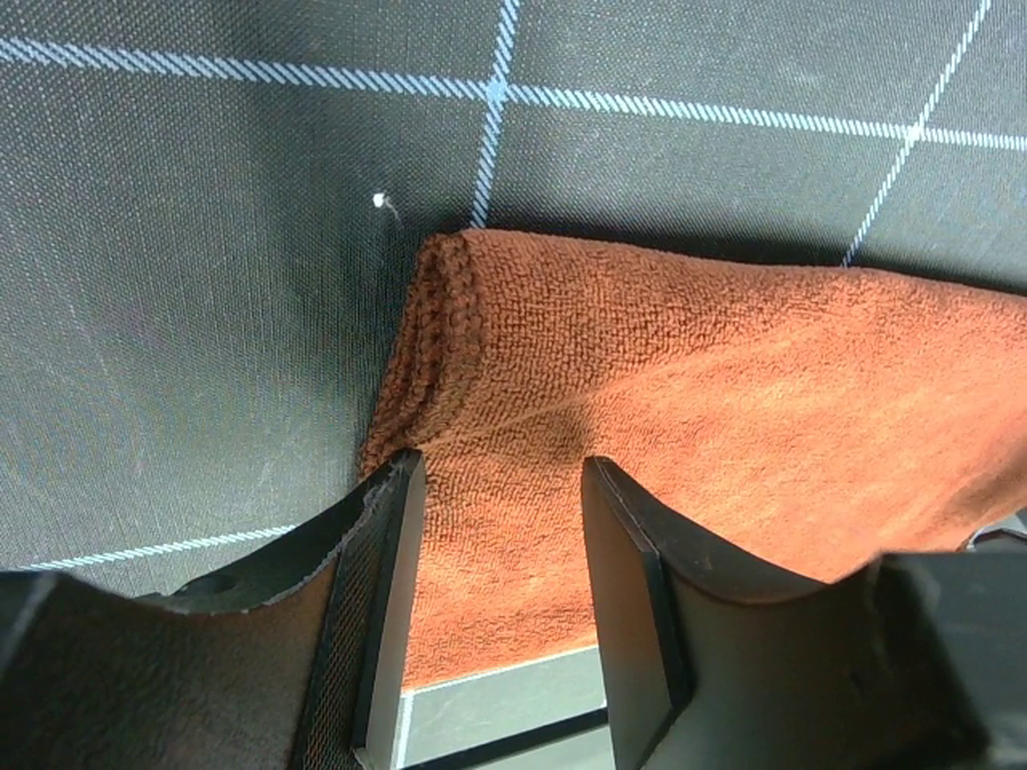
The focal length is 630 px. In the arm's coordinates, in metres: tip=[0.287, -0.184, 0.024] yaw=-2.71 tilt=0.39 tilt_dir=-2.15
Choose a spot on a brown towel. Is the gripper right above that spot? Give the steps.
Brown towel: pixel (828, 416)
Going straight down, the gripper lands at: (500, 464)
Gap right in the picture ≈ 0.104 m
Gap up in the picture ≈ -0.016 m (as if seen from straight overhead; perspective puts the point's pixel above the landing spot)
Picture right, in the arm's axes = (cos(yaw), sin(yaw)) = (cos(-2.71), sin(-2.71)) = (-0.908, -0.418)
Picture up, in the arm's axes = (-sin(yaw), cos(yaw)) = (0.418, -0.908)
Move = gap right × picture right + gap up × picture up = 0.104 × (-0.908, -0.418) + (-0.016) × (0.418, -0.908) = (-0.101, -0.029) m
New position = tip + move = (0.287, -0.184) + (-0.101, -0.029) = (0.186, -0.213) m
Length of the move = √((-0.101)² + (-0.029)²) = 0.105 m
Lined up (within 0.02 m)? 0.105 ≥ 0.02, so no
